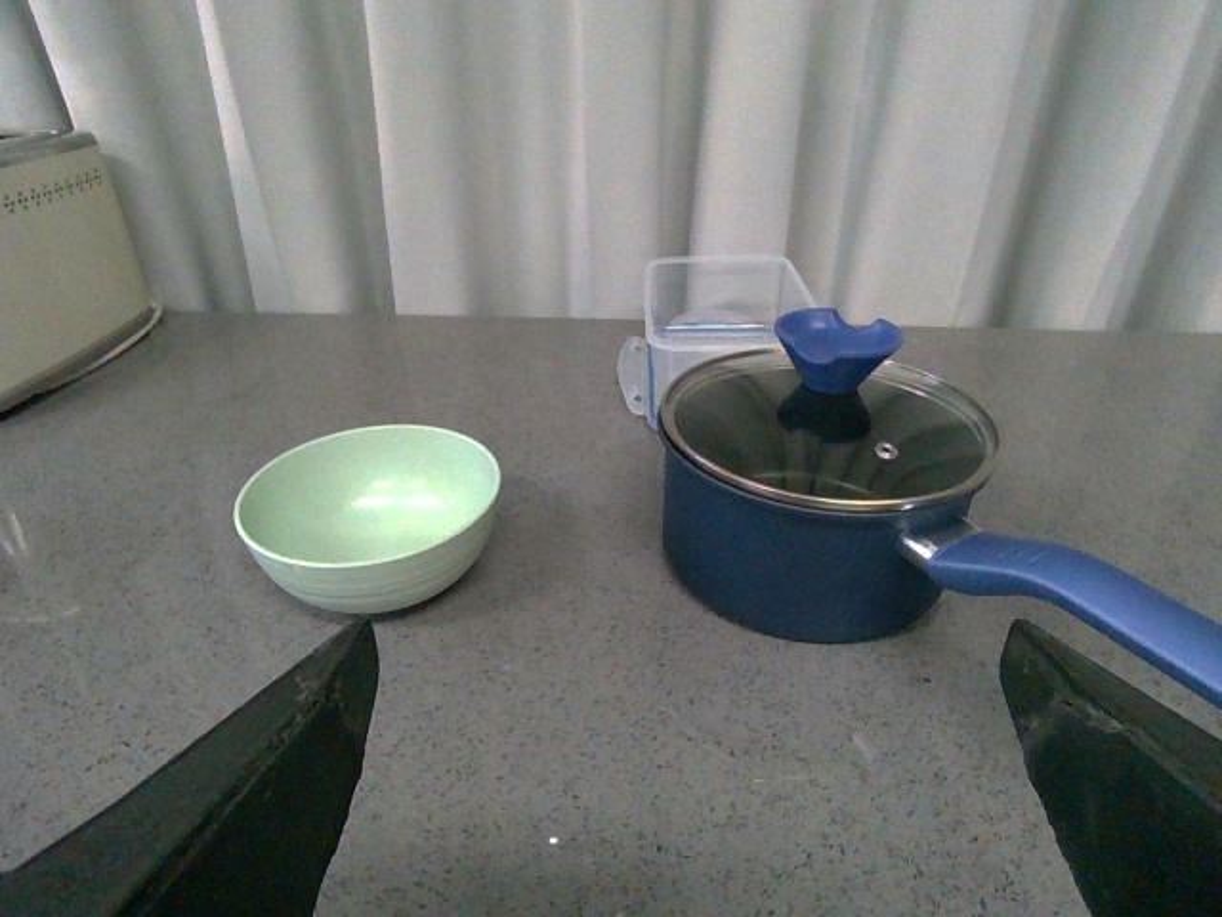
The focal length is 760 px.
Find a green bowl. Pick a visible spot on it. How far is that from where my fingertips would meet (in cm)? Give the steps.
Where the fingertips would meet: pixel (671, 638), depth ≈ 10.0 cm
Green bowl: pixel (371, 518), depth ≈ 45.2 cm
Ahead = object depth - fingertip depth = 45.2 - 10.0 = 35.2 cm
Right of the fingertips ≈ -15.1 cm
Down from the fingertips ≈ 0.8 cm
Total distance = √(ahead² + right² + down²) = √(35.2² + (-15.1)² + 0.8²) = 38.3 cm
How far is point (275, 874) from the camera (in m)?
0.076
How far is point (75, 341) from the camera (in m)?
0.647
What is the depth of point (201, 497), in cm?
49.4
